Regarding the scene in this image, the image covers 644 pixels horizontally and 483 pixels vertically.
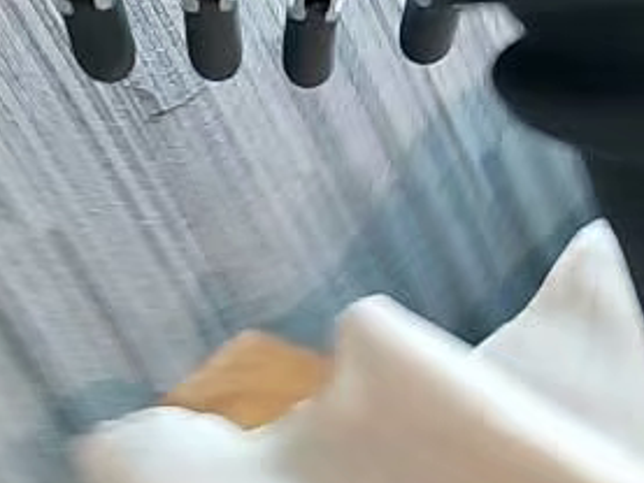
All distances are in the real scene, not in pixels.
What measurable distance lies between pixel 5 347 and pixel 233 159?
0.795ft

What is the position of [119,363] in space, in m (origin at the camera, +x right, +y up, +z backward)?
(-0.172, -0.102, -0.606)

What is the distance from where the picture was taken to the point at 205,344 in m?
0.64

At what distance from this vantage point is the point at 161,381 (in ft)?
2.06

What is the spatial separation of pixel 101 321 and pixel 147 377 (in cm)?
6.7

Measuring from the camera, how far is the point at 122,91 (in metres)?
0.57

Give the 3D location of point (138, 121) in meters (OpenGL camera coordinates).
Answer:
(-0.157, 0.102, -0.580)

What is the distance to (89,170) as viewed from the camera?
0.57 metres

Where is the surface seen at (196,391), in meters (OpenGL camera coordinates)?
(-0.111, -0.128, -0.631)

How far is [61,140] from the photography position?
21.68 inches

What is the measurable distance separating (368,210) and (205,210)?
0.560 ft

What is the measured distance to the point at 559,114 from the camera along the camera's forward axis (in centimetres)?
6.6

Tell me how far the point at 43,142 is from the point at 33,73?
56 millimetres

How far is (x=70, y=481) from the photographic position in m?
0.60

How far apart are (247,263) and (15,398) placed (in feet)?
0.72

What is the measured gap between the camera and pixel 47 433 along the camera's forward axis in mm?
584

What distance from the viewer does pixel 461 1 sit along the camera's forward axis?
2.63 inches
